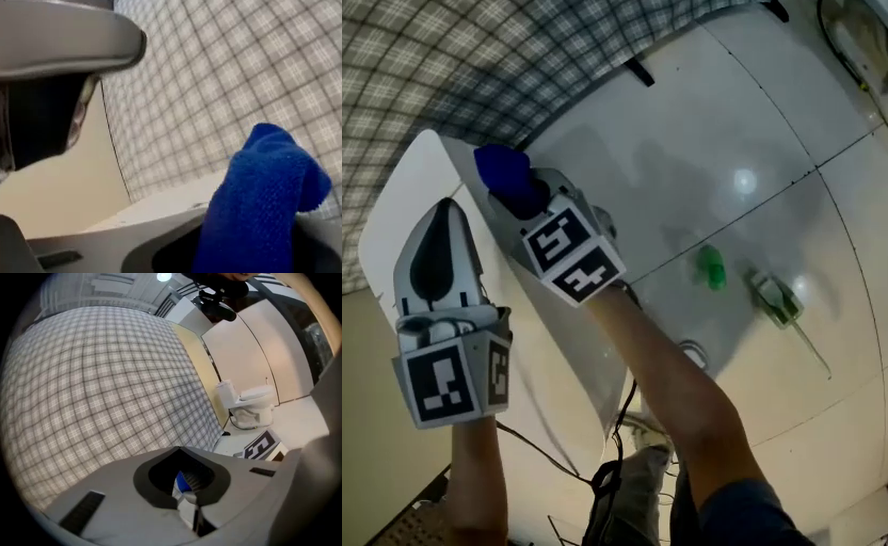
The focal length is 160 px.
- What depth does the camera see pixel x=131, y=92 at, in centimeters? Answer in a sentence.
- The distance from the camera to pixel x=131, y=92 is 83.0 cm.
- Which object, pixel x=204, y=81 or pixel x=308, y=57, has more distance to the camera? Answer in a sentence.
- In terms of distance to the camera, between pixel x=204, y=81 and pixel x=308, y=57 the larger belongs to pixel x=204, y=81.
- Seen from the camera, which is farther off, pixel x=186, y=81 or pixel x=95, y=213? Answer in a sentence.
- Measured from the camera, the farther of pixel x=186, y=81 and pixel x=95, y=213 is pixel x=95, y=213.
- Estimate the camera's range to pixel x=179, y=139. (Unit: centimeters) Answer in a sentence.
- From the lens, pixel x=179, y=139 is about 57.8 cm away.
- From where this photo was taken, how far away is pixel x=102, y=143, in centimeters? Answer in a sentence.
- Pixel x=102, y=143 has a depth from the camera of 115.8 cm.
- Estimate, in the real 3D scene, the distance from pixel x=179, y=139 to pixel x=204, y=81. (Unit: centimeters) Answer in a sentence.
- The Euclidean distance from pixel x=179, y=139 to pixel x=204, y=81 measures 21.5 cm.
